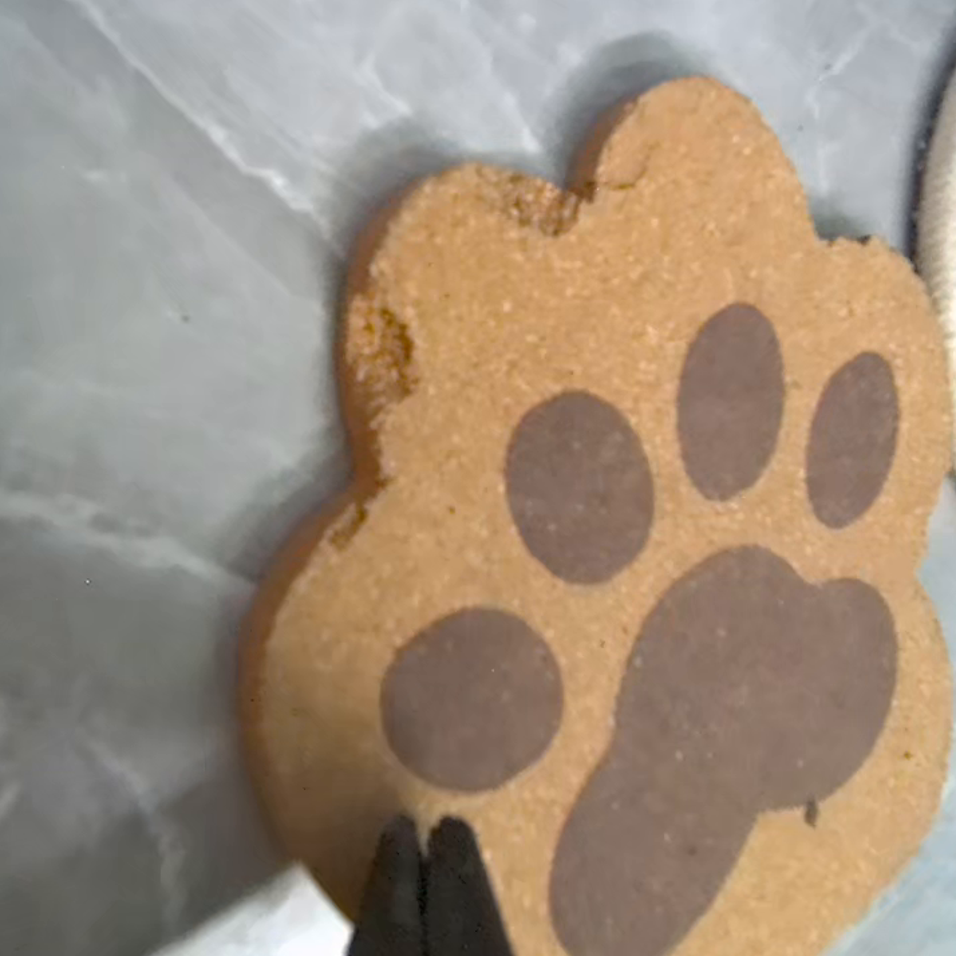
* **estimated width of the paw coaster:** 4.5 in
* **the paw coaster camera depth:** 4.4 in
